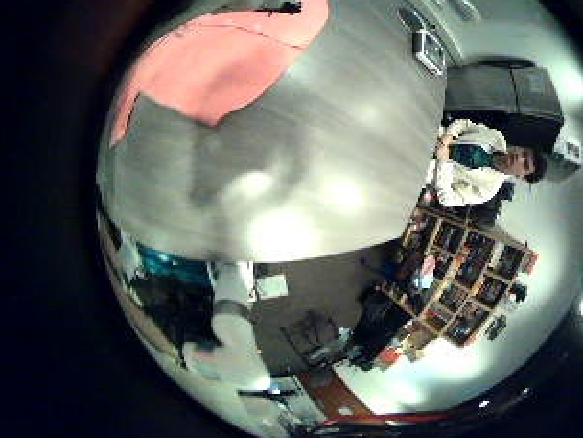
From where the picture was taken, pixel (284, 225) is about thirteen inches away.
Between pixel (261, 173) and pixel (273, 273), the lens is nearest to pixel (261, 173).
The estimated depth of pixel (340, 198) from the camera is thirteen inches.
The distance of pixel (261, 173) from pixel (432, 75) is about twenty-eight inches.
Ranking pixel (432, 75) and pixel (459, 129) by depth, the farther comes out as pixel (459, 129).
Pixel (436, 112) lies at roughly ten inches from the camera.
